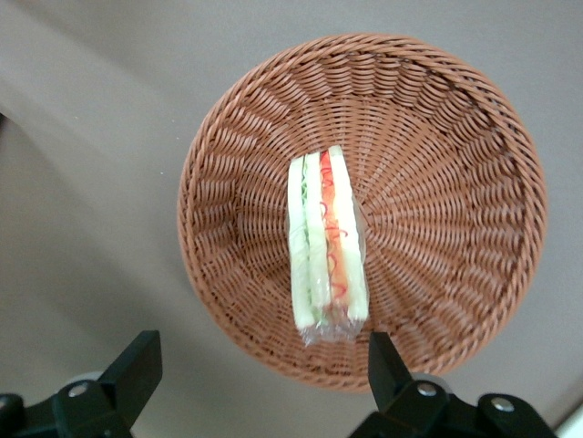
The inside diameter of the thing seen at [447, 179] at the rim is 0.27 m.
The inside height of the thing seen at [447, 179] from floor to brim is 0.04 m.
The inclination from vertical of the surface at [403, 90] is 25 degrees.
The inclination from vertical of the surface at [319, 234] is 49 degrees.
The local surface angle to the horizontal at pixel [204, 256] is 59 degrees.
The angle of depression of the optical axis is 79 degrees.
